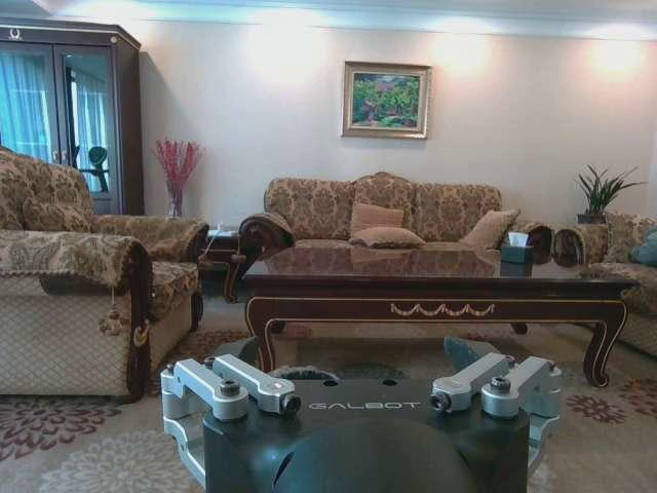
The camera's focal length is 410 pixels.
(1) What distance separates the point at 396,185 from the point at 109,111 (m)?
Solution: 2.47 m
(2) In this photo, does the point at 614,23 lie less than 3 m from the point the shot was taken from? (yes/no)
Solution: No
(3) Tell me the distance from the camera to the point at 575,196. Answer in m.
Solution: 3.93 m
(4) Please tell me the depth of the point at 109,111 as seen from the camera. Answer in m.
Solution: 3.24 m
